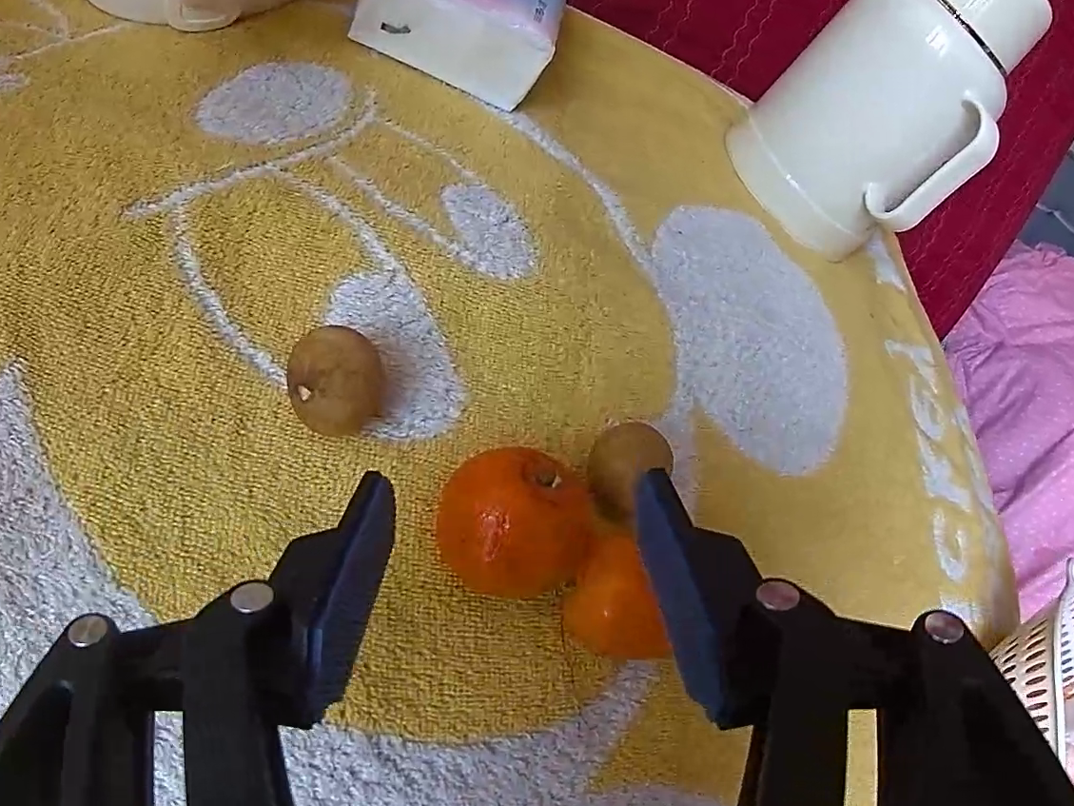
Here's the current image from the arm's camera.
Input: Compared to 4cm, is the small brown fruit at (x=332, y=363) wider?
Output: No.
